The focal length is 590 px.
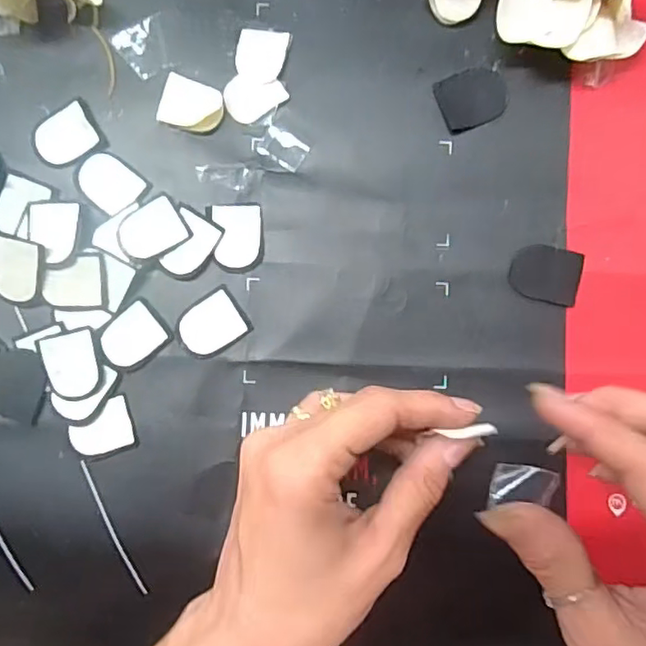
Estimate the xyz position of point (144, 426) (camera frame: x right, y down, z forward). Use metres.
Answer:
(-0.089, 0.051, 0.294)

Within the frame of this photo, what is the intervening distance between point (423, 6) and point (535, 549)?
0.837 ft

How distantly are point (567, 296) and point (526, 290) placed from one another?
0.02 meters

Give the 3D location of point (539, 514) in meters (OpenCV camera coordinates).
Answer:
(0.074, 0.065, 0.198)

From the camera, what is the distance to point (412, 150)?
0.29m

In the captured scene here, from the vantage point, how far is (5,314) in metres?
0.29

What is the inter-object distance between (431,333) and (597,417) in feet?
0.34

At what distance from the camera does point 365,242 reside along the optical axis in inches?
11.61

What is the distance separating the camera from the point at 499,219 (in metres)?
0.29

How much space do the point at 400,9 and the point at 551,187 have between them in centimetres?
11.8

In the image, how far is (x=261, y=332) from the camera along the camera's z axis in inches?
11.63

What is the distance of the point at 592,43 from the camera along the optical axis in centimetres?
27.3

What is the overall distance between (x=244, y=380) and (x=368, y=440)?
106 millimetres

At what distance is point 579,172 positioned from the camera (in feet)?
0.96

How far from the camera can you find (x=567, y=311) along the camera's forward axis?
29.1cm

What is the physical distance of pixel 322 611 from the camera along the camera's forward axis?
0.20 meters

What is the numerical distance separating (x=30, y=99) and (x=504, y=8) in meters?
0.23

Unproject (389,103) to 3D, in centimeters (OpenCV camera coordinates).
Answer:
(3.4, -11.1, 29.5)
